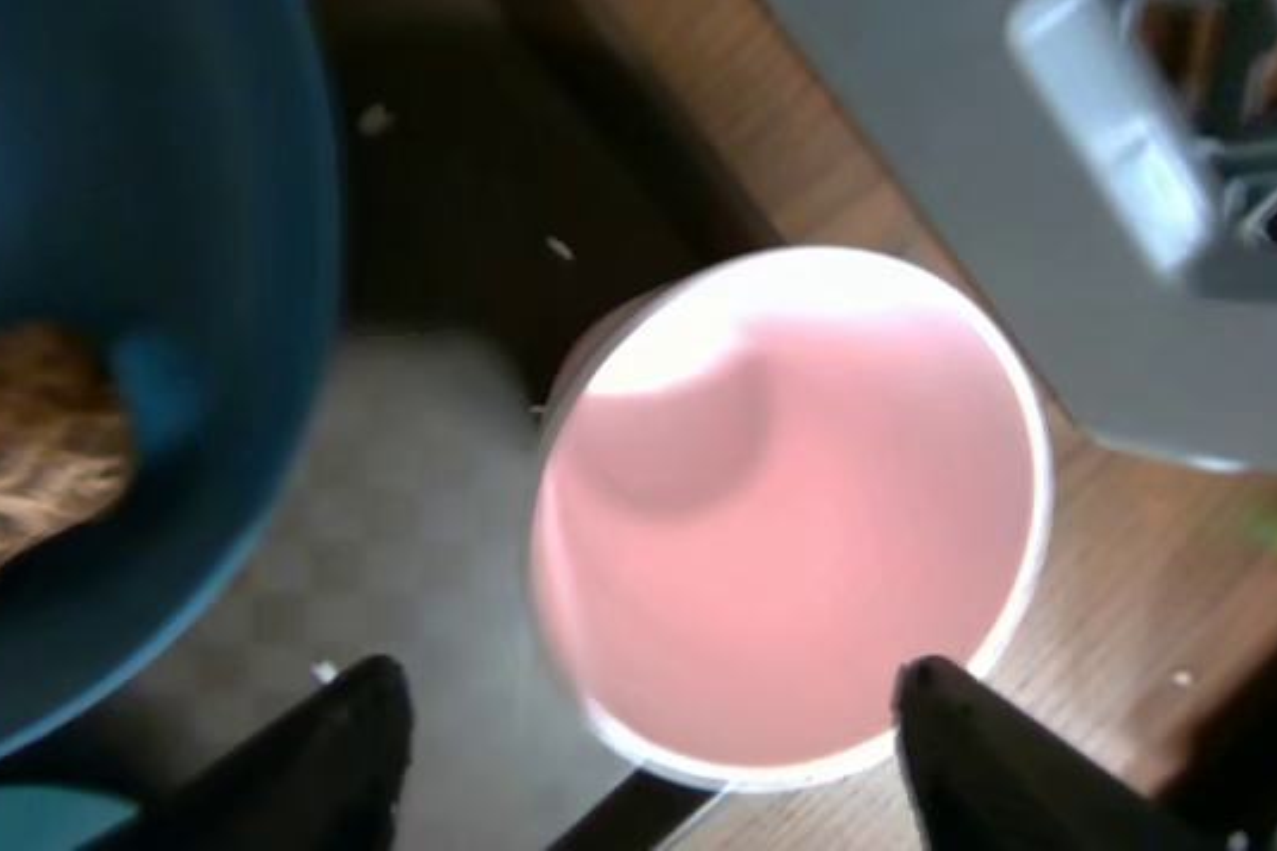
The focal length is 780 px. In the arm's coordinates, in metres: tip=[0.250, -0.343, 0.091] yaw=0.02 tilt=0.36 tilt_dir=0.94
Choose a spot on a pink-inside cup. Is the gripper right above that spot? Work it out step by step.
Pink-inside cup: at (835, 394)
Going straight down, the gripper lands at: (631, 650)
Offset right in the image ≈ 0.045 m
Offset up in the image ≈ 0.030 m
Image right, in the arm's axes = (cos(yaw), sin(yaw)) = (cos(0.02), sin(0.02)) = (1.000, 0.020)
Image up, in the arm's axes = (-sin(yaw), cos(yaw)) = (-0.020, 1.000)
Move = offset right * image right + offset up * image up = 0.045 * (1.000, 0.020) + 0.030 * (-0.020, 1.000) = (0.044, 0.031) m
Target = tip + move = (0.250, -0.343) + (0.044, 0.031) = (0.294, -0.312) m
Length of the move = sqrt(0.044^2 + 0.031^2) = 0.054 m
Lined up (within 0.02 m)? 0.054 >= 0.02, so no
